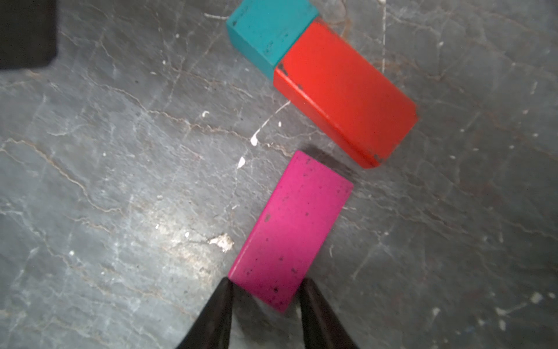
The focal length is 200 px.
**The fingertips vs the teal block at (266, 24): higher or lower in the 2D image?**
In the 2D image, the fingertips appear lower than the teal block at (266, 24).

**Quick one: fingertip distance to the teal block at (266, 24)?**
It measures 0.111 m.

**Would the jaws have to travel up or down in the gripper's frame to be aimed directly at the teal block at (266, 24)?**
It's up.

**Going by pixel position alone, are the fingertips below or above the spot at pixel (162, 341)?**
In the image, the fingertips are above the spot at pixel (162, 341).

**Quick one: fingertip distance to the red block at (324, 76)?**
It measures 0.093 m.

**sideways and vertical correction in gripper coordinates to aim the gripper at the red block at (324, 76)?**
Move the gripper 0.023 m right and 0.085 m up.

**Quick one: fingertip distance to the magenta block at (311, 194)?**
It measures 0.048 m.

